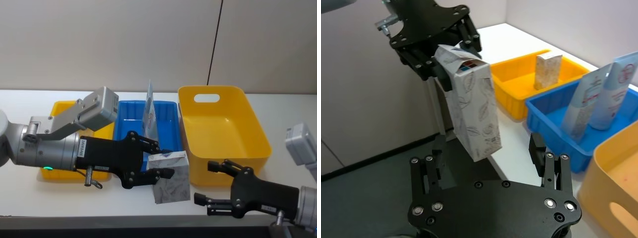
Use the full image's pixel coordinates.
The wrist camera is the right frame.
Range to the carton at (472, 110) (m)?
The camera is 0.17 m from the carton at (472, 110).
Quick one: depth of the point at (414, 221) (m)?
Approximately 0.10 m.
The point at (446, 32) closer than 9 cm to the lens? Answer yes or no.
No
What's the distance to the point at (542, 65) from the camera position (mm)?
Roughly 512 mm.
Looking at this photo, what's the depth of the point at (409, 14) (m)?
About 0.21 m from the camera.
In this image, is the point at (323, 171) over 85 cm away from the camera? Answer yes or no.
Yes
